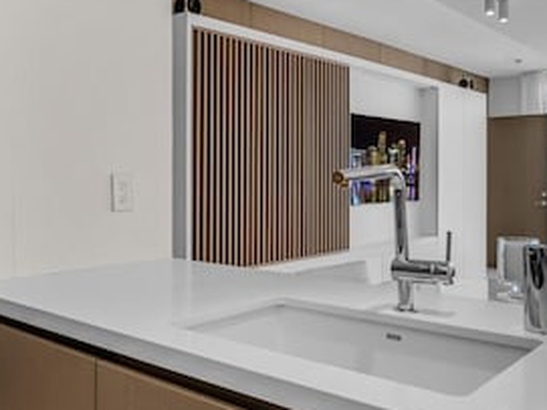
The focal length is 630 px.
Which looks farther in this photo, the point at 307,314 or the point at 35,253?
the point at 35,253

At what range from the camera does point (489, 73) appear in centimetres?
742

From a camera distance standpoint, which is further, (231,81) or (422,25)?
(422,25)

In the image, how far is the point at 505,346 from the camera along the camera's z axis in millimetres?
1203

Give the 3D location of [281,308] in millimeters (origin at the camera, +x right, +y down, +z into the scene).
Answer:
(17, 253, 1590)

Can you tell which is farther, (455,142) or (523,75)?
(523,75)

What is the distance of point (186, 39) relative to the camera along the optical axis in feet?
10.1

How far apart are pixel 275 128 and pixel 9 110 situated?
2287mm

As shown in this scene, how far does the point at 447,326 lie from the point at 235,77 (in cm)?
255

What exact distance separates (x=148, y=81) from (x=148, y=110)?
0.34ft

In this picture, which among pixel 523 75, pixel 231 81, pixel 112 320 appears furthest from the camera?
pixel 523 75

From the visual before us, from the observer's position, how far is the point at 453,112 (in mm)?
6256

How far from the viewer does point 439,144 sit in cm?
603

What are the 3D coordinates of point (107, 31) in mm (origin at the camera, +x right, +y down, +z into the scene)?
(-570, -597, 2113)

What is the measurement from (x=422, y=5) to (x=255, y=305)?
3.32 m

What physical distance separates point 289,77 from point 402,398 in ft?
11.1

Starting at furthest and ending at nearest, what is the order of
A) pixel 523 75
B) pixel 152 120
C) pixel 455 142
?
1. pixel 523 75
2. pixel 455 142
3. pixel 152 120

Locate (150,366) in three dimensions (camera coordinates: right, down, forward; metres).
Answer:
(-0.24, 0.31, 1.21)

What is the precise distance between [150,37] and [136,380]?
4.71 ft

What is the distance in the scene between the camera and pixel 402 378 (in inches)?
53.9

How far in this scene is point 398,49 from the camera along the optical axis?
576cm

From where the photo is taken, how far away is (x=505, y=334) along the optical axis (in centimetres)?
120

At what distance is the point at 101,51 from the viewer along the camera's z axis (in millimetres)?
2096
